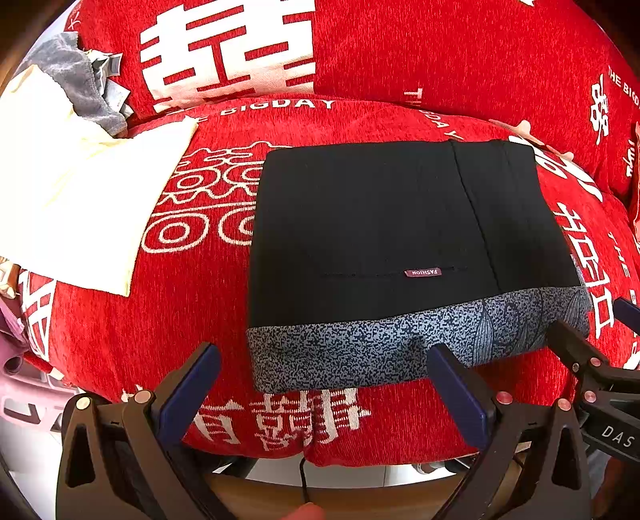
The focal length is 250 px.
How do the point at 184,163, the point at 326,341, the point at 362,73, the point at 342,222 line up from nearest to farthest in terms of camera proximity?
the point at 326,341, the point at 342,222, the point at 184,163, the point at 362,73

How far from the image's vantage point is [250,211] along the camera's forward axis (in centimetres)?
22.0

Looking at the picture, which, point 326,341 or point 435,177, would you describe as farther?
point 435,177

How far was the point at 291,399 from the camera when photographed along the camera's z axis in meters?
0.166

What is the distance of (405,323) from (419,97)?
42.8 centimetres

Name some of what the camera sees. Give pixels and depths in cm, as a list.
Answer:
- red sofa seat [160, 320]: 17.1 cm

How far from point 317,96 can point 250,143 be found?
0.643 ft

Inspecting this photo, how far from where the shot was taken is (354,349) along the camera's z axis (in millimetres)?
121

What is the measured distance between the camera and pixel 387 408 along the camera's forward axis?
0.160 m

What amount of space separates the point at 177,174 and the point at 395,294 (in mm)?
271

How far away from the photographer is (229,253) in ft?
0.650

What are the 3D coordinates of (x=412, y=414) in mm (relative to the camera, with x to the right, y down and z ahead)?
(70, 110, 158)

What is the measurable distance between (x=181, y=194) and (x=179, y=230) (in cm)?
5.1

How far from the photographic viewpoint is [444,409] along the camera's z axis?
154mm

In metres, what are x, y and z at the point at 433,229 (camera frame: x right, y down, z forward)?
(0.071, -0.027, 0.143)

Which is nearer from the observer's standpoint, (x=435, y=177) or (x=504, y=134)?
(x=435, y=177)

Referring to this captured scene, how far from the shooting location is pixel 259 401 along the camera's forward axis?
16.6cm

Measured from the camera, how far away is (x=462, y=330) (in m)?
0.115
